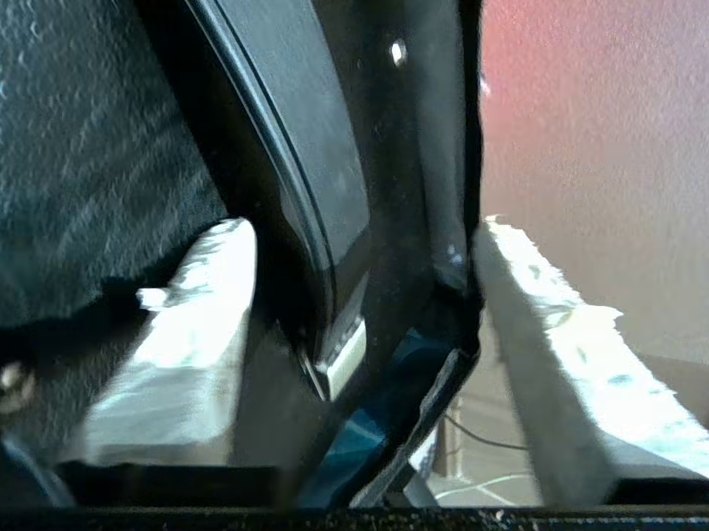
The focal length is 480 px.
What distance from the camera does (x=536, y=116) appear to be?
0.382m

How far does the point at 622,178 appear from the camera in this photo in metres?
0.370

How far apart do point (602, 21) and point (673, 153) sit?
0.336ft

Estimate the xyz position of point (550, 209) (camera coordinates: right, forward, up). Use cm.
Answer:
(16.9, 42.1, 4.9)

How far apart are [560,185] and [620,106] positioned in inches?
3.03

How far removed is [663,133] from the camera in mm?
336

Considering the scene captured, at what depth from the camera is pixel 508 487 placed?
728mm

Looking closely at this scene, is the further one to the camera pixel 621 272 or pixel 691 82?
pixel 621 272

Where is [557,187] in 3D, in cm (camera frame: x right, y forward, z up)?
(16.8, 40.5, 6.5)

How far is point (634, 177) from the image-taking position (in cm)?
36.5

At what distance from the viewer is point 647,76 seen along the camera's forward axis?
0.323 metres

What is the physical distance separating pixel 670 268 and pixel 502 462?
16.66 inches

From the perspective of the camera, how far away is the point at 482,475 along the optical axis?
755 mm

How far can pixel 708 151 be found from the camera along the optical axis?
0.327 meters

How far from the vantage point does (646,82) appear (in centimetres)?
32.5

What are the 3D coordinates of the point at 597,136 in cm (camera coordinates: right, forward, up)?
(18.0, 36.4, 9.6)

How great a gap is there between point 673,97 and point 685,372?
0.810 ft

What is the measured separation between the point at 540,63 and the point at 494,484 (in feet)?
2.085

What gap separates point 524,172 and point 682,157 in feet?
0.365
